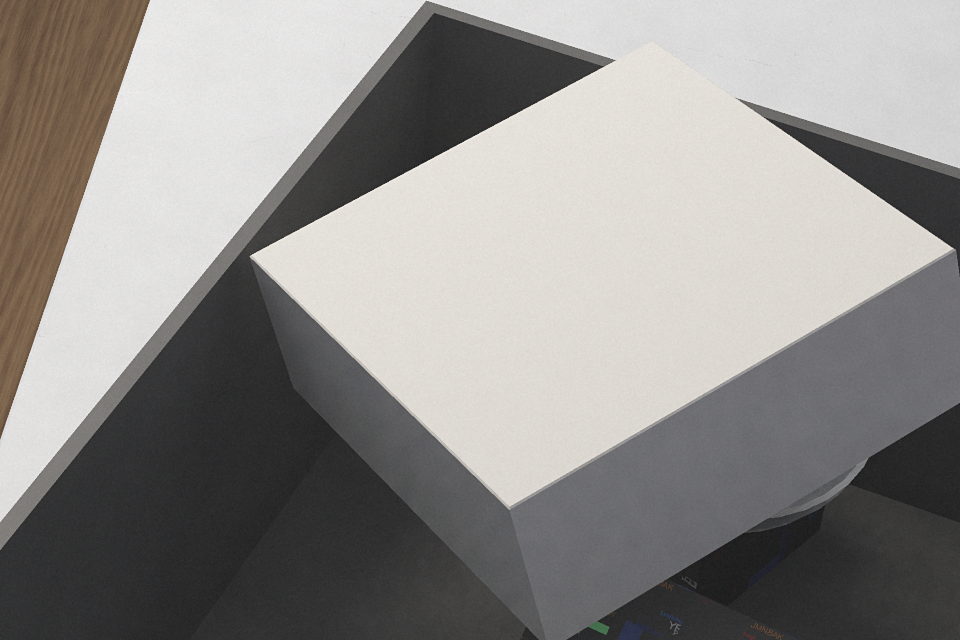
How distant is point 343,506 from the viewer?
1481mm

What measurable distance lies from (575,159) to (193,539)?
0.859 feet

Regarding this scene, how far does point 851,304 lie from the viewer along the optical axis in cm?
117.6

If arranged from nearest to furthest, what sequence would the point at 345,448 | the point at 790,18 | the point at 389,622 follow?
the point at 389,622
the point at 345,448
the point at 790,18

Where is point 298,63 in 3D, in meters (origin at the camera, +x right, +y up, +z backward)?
(-0.114, 0.161, -1.776)

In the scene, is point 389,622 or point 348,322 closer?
point 348,322

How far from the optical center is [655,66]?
4.400 feet

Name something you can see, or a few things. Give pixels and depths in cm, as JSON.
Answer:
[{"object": "box", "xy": [614, 334], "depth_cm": 119.4}]

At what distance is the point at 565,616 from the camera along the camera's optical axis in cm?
117.0

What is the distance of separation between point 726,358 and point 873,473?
0.368 meters

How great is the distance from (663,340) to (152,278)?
502 mm

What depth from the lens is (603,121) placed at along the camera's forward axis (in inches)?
51.78

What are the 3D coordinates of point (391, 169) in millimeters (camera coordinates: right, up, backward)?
(-46, 78, -1464)

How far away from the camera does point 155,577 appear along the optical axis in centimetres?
132.7

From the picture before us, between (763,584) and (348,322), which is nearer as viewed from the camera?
(348,322)

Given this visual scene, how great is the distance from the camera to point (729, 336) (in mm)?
1177

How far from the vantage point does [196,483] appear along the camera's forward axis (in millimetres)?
1338

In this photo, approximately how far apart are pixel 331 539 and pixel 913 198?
0.344 meters
